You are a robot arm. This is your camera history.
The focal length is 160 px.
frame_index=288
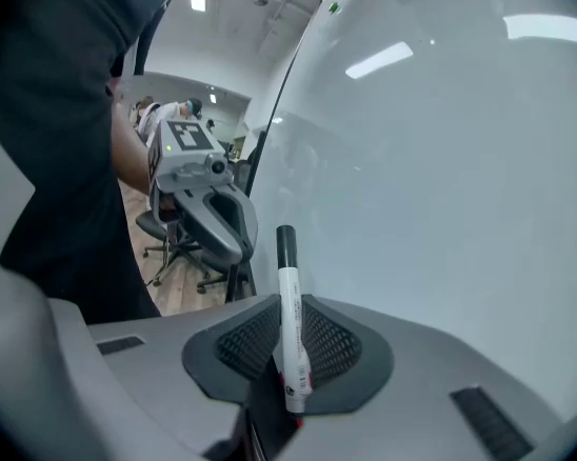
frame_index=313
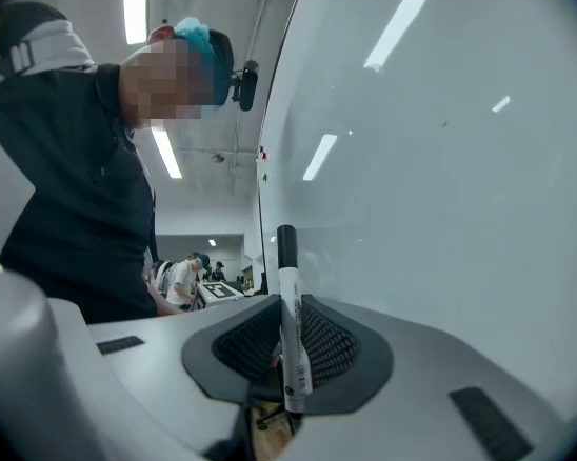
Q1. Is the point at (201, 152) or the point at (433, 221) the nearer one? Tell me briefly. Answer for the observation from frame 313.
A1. Going with the point at (433, 221).

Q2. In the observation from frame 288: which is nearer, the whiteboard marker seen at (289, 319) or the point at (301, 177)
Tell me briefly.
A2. Looks like the whiteboard marker seen at (289, 319).

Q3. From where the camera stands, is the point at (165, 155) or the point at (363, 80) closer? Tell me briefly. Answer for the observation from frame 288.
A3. It looks like the point at (363, 80) is nearer.

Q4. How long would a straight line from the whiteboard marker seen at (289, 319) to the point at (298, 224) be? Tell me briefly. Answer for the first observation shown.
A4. I get 10.7 cm.

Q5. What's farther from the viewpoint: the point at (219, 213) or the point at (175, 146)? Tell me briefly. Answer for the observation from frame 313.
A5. My answer is the point at (219, 213).

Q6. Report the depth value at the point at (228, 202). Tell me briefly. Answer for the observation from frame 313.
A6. I'd say 348.6 cm.

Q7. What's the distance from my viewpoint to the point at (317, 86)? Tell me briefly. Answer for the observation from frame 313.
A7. Close to 15.9 cm.

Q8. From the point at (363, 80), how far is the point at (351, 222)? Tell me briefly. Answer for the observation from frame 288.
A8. It's about 13.8 cm.

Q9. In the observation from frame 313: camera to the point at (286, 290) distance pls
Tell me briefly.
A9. Close to 12.1 cm.

